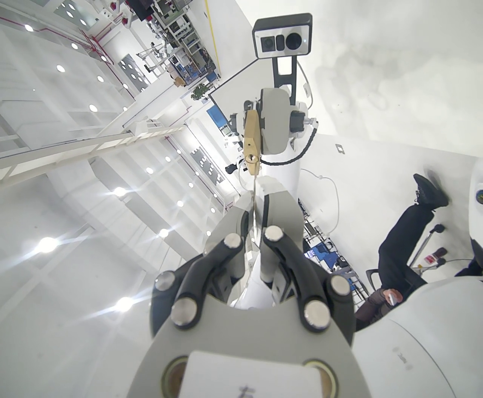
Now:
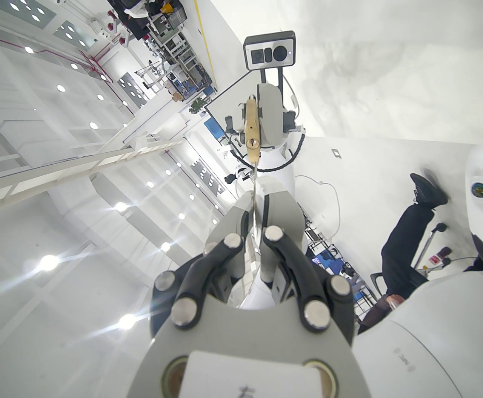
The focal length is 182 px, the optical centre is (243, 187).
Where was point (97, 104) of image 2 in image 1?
[97, 86]
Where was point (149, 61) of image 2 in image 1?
[152, 43]
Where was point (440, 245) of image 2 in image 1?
[436, 246]
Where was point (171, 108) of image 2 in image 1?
[173, 93]
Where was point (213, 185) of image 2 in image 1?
[212, 173]
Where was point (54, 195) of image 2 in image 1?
[52, 178]
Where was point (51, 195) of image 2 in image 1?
[50, 177]
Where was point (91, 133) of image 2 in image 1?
[90, 116]
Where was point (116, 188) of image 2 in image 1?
[115, 173]
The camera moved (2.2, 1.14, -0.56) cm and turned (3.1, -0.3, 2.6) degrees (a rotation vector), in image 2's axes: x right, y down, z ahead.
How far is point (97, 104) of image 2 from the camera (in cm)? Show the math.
Same point in image 1: (97, 86)
Lens distortion: too large to triangulate
Estimated depth ≈ 450.2 cm
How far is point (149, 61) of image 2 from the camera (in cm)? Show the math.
Same point in image 1: (152, 43)
Lens distortion: too large to triangulate
Estimated depth ≈ 468.9 cm
